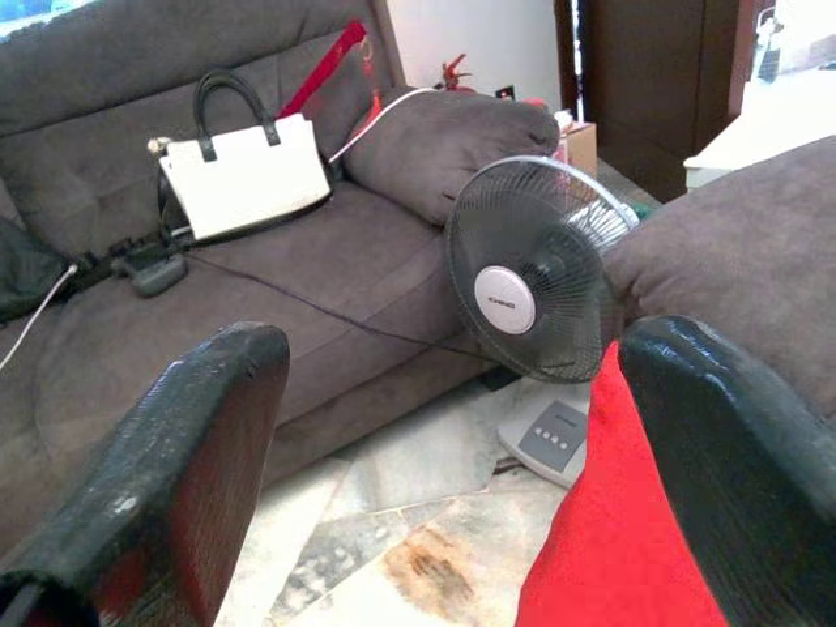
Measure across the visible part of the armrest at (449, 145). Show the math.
Physical size ≈ 31.0 cm
Edges: (377, 193), (515, 103)
Apparent size = √((515 - 377)² + (193 - 103)²) = 165 px
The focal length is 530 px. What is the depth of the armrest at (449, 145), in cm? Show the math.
Distance from the camera = focal length · physical size / apparent size = 530 · 31.0 / 165 = 99.6 cm
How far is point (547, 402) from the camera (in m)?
1.011
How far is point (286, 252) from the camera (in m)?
0.907
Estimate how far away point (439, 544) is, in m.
0.890
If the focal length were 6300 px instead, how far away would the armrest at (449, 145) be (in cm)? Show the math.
Distance from the camera = focal length · physical size / apparent size = 6300 · 31.0 / 165 = 1183.6 cm
